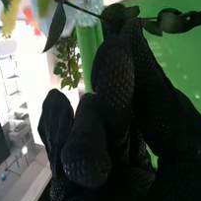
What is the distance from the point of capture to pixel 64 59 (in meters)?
2.79

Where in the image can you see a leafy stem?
(174, 22)

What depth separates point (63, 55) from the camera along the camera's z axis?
9.054ft

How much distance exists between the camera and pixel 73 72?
2874mm

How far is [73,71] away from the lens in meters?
2.87

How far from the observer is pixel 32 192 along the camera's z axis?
2.53 m
